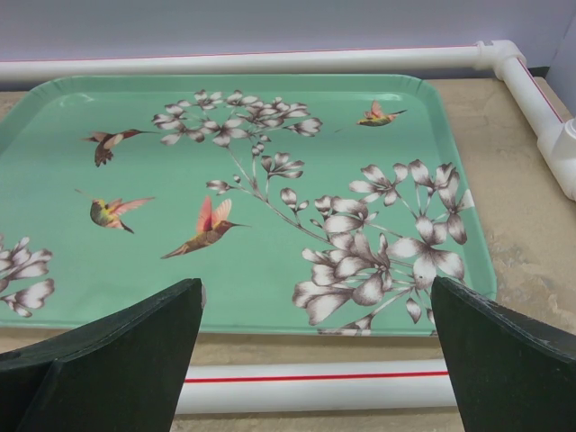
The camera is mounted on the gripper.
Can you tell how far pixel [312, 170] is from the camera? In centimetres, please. 35.4 cm
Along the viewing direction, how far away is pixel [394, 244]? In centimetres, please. 29.2 cm
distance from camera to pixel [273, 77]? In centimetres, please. 44.2 cm
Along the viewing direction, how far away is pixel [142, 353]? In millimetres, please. 99 mm
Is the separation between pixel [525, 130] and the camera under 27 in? yes
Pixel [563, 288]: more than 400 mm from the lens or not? no
